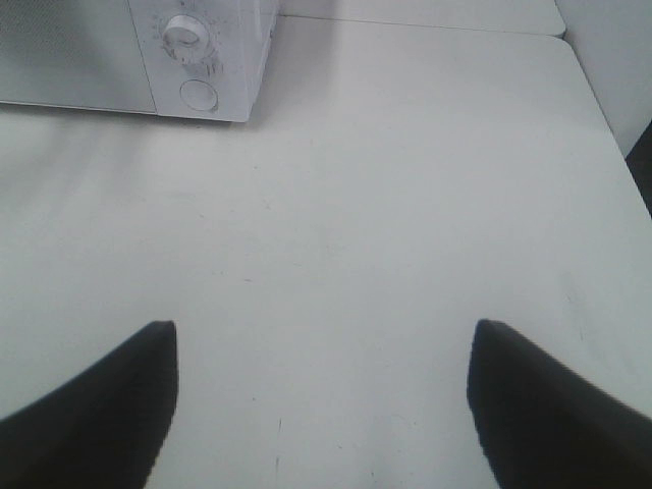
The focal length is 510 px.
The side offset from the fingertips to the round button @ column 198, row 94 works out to 5 inches left.
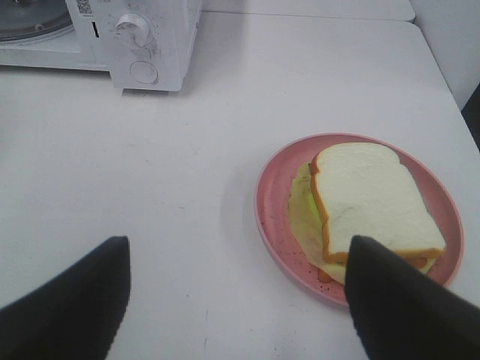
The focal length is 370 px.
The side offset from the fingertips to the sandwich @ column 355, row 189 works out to 5 inches right.
